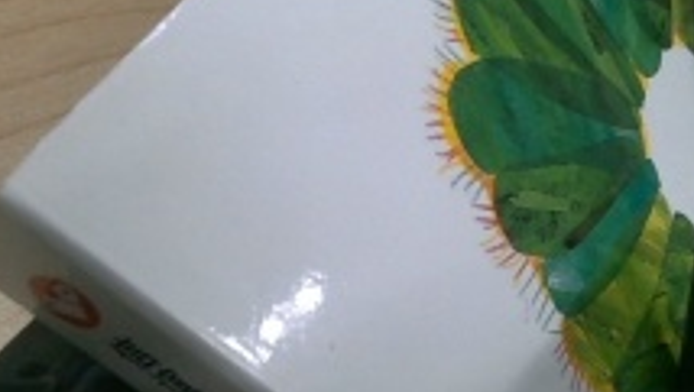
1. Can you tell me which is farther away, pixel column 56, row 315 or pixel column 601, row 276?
The farther one is pixel column 601, row 276.
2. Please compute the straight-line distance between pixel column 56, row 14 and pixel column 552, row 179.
I get 9.7 centimeters.
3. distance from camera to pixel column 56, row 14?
Pixel column 56, row 14 sits about 13.3 centimeters away.
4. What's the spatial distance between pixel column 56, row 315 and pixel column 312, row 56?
Around 3.4 centimeters.
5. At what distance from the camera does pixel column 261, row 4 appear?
Roughly 7.0 centimeters from the viewpoint.
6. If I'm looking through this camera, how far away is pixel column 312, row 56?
Estimated at 7.1 centimeters.
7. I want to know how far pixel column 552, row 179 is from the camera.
8.6 centimeters.
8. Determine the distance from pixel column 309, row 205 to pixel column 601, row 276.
4.2 centimeters or so.
